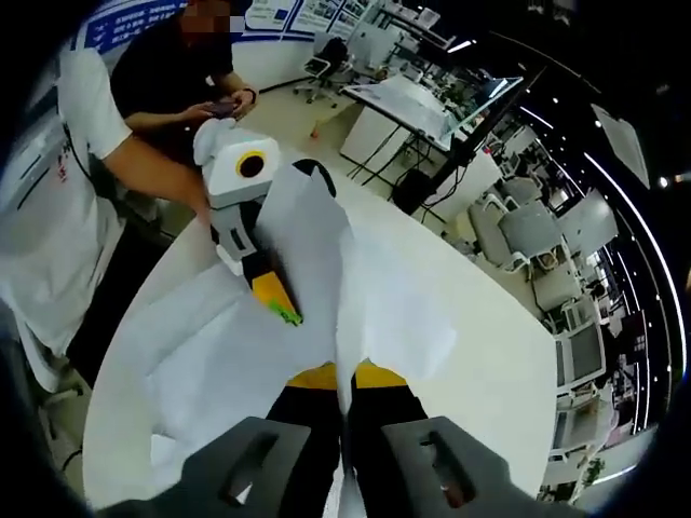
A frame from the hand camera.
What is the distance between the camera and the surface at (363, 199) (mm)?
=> 417 mm
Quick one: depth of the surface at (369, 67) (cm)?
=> 272.7 cm
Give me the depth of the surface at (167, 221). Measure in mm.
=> 466 mm
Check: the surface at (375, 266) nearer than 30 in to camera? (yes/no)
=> yes
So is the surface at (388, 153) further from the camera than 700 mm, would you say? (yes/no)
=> yes
